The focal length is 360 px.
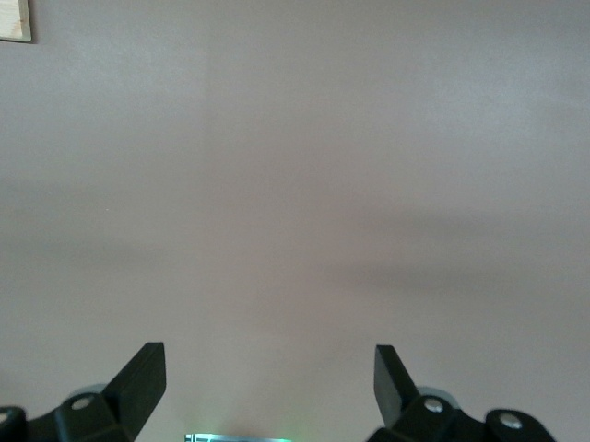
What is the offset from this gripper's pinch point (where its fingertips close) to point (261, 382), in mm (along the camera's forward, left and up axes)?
(457, 52, -220)

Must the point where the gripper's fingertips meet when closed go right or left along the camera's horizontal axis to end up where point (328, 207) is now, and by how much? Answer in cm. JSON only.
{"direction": "right", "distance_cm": 5.8}

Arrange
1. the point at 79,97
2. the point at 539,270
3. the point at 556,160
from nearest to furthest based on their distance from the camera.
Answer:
the point at 79,97
the point at 556,160
the point at 539,270

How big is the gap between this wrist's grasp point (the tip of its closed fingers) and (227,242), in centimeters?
39.8

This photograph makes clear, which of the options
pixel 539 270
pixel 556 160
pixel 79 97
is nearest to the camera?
pixel 79 97

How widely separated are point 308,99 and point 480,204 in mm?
304

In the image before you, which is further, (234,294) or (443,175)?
(234,294)

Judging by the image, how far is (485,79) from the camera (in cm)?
49.1

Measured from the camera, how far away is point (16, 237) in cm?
53.9

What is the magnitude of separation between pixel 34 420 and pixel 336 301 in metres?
0.502

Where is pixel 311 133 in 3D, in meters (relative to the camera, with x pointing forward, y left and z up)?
(0.507, -0.020, 0.127)

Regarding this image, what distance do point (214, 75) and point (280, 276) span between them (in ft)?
1.016

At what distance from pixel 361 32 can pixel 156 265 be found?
452 mm

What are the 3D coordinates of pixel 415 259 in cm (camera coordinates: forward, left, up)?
(56.3, -18.6, -5.8)

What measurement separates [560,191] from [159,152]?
602 millimetres

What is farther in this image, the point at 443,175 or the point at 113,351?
the point at 113,351

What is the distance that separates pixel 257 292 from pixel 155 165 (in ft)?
0.814

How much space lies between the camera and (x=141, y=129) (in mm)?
500

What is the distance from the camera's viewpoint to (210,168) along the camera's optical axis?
20.37 inches

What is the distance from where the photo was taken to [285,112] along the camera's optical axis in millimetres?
498

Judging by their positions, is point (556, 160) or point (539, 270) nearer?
point (556, 160)

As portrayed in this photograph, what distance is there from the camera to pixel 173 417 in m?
0.638

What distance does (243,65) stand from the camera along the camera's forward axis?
480 millimetres

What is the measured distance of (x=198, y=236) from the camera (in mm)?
545

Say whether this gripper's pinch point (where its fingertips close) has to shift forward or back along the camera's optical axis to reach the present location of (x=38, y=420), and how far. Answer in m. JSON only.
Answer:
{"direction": "back", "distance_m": 0.061}

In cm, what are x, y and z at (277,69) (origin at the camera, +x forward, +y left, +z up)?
(48.2, 2.8, 20.8)

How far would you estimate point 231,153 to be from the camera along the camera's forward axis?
1.680 feet
